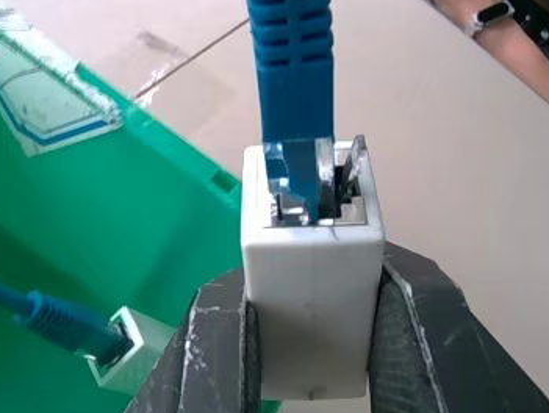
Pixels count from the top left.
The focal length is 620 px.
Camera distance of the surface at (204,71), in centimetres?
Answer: Approximately 36.3 centimetres.
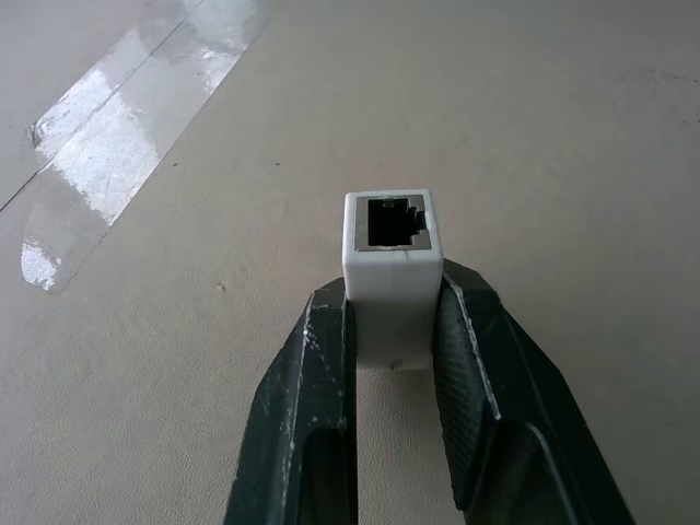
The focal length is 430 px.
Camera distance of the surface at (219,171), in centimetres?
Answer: Approximately 14.7 centimetres.
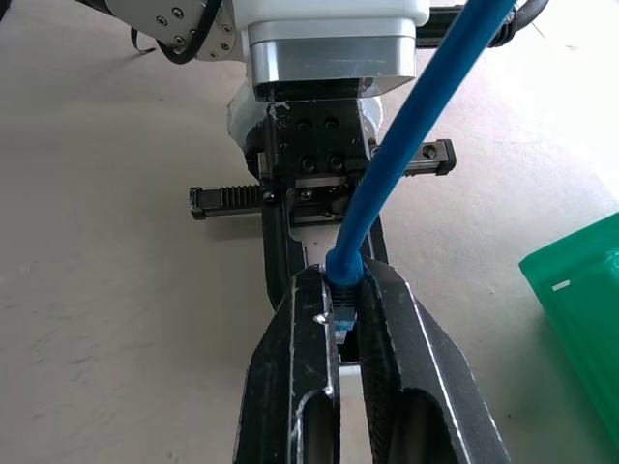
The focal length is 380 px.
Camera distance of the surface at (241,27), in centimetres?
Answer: Approximately 10.1 centimetres.
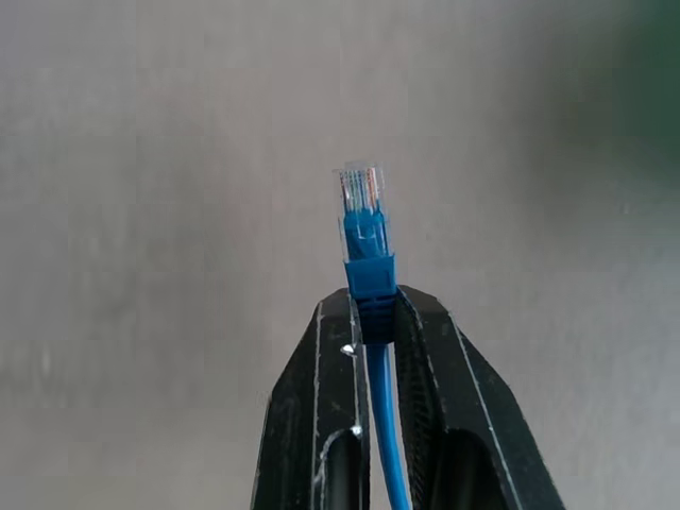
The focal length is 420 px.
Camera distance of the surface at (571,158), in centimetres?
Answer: Approximately 12.8 centimetres.
